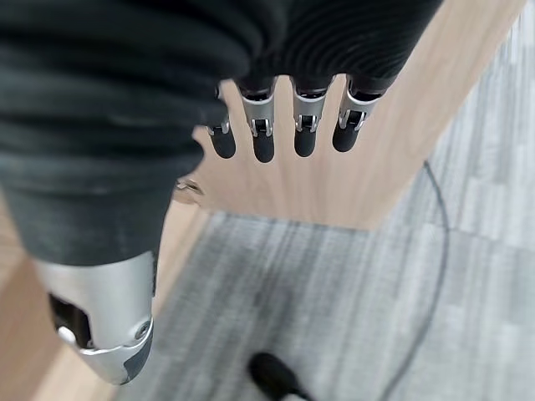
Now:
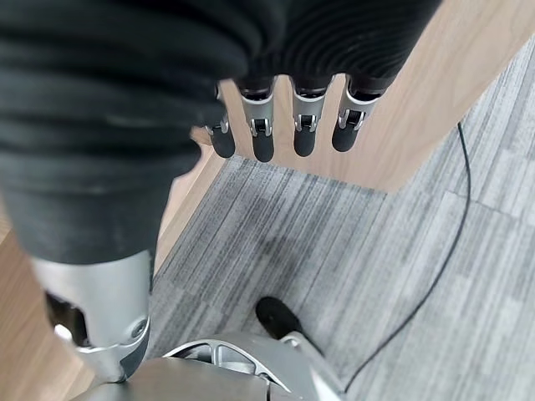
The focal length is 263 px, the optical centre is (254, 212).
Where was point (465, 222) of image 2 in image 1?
[448, 250]
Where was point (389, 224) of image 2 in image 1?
[374, 260]
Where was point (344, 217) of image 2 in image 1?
[331, 258]
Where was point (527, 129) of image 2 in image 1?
[489, 156]
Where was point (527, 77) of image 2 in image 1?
[480, 107]
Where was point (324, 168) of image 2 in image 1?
[305, 214]
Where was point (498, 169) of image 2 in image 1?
[468, 195]
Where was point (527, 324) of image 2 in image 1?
[527, 348]
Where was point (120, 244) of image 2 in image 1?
on the gripper
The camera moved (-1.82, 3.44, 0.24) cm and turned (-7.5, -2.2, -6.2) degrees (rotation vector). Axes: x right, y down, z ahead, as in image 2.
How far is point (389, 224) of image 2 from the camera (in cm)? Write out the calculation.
Match in image 1: (374, 260)
Lens distortion: small
Without the rotation = (374, 260) rotated by (7.5, 2.2, 6.2) degrees = (380, 239)
Shift in y = 239 - 224 = 15 px
Pixels from centre = 239 - 212 = 27 px
Depth = (focal length × move down - pixels from centre × move ahead) / shift = (263 × 3.44 - 27 × 0.24) / 15 = (904.72 - 6.48) / 15 = 898.24 / 15 = 59.9 cm
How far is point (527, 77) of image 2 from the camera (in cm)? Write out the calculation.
Match in image 1: (480, 107)
Lens distortion: too large to triangulate
Depth by eye ≈ 64.0 cm
